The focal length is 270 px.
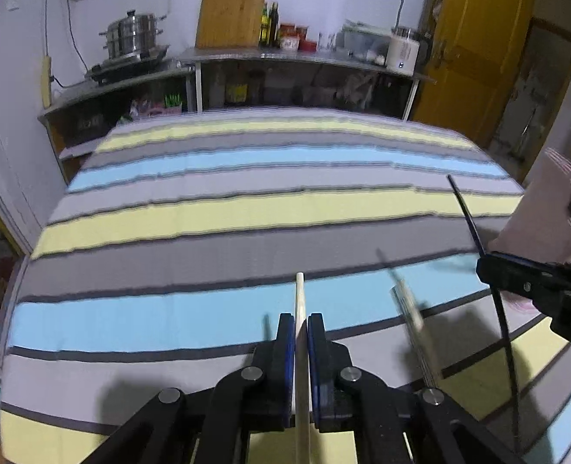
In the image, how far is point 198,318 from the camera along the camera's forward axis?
0.169m

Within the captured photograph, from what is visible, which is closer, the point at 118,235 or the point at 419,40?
the point at 118,235

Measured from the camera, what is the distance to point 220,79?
1147mm

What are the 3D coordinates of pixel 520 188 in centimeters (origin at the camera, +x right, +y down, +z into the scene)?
(46.2, -10.0, 37.0)

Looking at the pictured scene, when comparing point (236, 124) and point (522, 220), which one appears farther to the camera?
point (236, 124)

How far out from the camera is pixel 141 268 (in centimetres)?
19.2

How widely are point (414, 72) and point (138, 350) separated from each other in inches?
56.23

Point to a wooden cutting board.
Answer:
(230,10)

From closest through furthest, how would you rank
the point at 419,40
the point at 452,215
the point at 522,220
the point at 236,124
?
the point at 522,220, the point at 452,215, the point at 236,124, the point at 419,40

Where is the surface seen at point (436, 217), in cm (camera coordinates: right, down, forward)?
(16.9, -1.9, 26.4)

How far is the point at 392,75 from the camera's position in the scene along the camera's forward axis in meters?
1.273

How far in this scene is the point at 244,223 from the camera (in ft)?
0.771

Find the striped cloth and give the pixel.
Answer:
[219,218]

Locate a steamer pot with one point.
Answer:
(133, 34)

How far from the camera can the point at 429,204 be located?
0.280m

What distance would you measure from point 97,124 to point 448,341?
1.393 metres

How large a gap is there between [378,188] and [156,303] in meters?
0.254

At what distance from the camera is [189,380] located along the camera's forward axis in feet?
0.454

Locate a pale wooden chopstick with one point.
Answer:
(300, 296)

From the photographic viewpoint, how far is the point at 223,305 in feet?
0.584

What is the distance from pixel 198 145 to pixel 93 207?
16.0 cm
